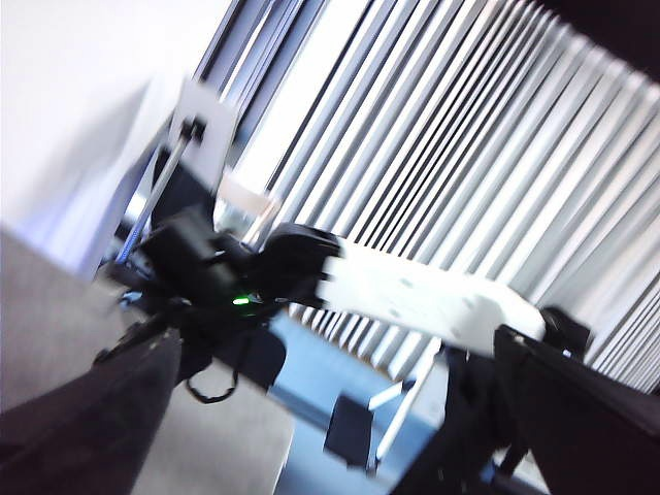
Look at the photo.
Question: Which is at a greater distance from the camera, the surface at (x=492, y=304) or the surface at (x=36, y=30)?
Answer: surface at (x=36, y=30)

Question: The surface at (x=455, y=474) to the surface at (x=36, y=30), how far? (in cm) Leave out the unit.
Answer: 98.8

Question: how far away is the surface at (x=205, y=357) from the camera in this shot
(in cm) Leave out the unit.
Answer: 39.1

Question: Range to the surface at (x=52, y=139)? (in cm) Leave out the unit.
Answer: 106.1

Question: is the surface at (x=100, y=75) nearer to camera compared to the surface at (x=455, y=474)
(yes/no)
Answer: no

